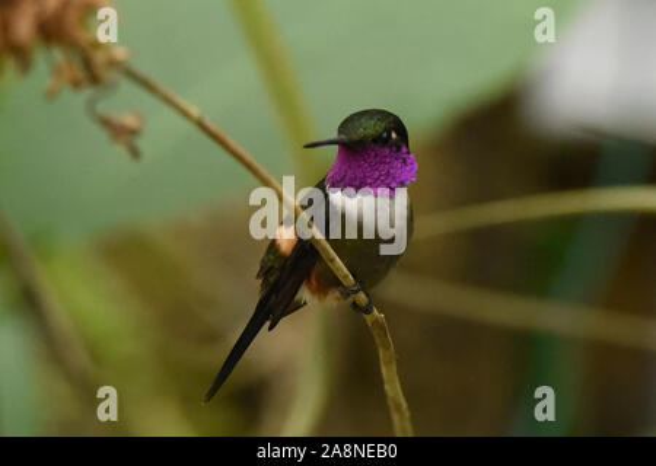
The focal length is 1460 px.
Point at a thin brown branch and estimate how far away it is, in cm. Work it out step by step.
Pixel: (317, 239)
Edge pixels: (127, 64), (413, 431)
Size in pixels = √((413 − 127)² + (431 − 64)²) = 465 px
Physical size ≈ 8.3 cm
Depth = focal length × physical size / size in pixels = 1460 × 8.3 / 465 = 26.1 cm
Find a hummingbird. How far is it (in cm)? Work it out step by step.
Pixel: (360, 255)
Edge pixels: (206, 401), (401, 121)
Size in pixels = √((401 − 206)² + (401 − 121)²) = 341 px
Physical size ≈ 6.3 cm
Depth = focal length × physical size / size in pixels = 1460 × 6.3 / 341 = 27.0 cm
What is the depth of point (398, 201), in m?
0.269
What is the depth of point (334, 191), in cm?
26.9
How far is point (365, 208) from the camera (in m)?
0.270
